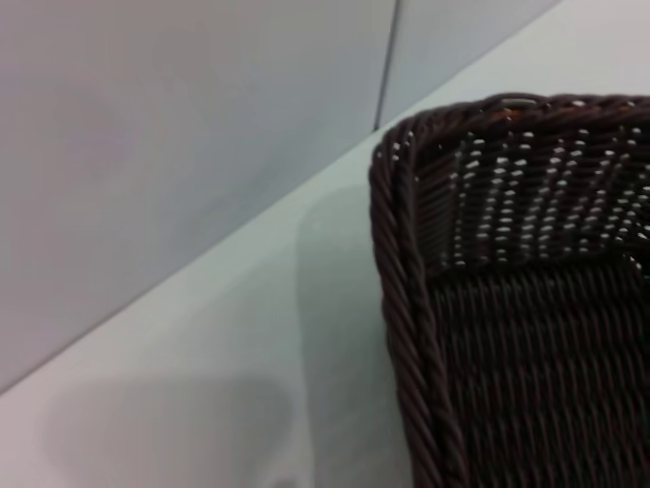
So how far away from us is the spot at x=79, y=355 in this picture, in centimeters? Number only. 32.3
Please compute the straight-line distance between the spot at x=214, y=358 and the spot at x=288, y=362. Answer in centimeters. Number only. 3.9
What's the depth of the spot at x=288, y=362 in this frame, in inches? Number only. 12.9
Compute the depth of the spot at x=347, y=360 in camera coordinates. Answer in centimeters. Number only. 33.0
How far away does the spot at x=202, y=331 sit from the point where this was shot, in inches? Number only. 13.2
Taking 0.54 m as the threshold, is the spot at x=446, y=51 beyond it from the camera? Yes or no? No.
